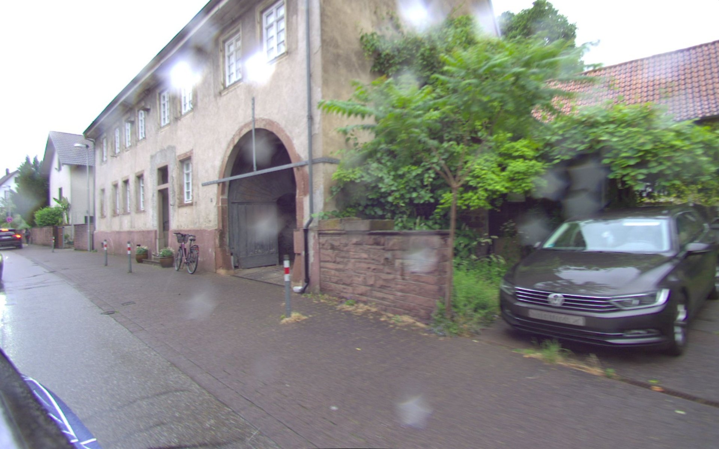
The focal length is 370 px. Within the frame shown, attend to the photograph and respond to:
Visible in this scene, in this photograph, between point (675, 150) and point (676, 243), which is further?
point (675, 150)

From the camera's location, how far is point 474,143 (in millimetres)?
8180

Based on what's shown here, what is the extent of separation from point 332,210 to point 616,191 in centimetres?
664

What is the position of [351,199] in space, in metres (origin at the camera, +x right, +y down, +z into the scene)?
(-0.05, -0.48, 7.74)

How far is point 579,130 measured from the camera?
6.76 m

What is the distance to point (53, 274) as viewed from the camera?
1183cm

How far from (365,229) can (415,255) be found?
1145 millimetres

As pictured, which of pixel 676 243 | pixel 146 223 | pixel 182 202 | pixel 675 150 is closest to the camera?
pixel 676 243

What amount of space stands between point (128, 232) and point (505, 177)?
1632 cm

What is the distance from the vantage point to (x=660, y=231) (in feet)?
17.0

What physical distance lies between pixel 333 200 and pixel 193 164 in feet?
21.1

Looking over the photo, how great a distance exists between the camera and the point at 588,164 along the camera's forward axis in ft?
23.9

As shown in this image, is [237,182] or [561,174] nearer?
[561,174]

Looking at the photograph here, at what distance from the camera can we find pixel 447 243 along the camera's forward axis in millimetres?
4930

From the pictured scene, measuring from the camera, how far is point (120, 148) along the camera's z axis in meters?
18.2

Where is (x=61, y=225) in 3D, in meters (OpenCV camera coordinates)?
(-24.98, 0.15, 31.89)

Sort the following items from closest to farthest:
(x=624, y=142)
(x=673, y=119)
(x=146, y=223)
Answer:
1. (x=624, y=142)
2. (x=673, y=119)
3. (x=146, y=223)

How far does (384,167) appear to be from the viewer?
7.48 meters

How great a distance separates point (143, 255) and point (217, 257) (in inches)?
229

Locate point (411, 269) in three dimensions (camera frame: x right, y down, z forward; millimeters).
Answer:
(807, 638, 5263)

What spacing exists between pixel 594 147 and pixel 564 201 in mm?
2235

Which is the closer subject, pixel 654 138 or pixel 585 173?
pixel 654 138

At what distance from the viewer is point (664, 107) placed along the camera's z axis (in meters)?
6.21
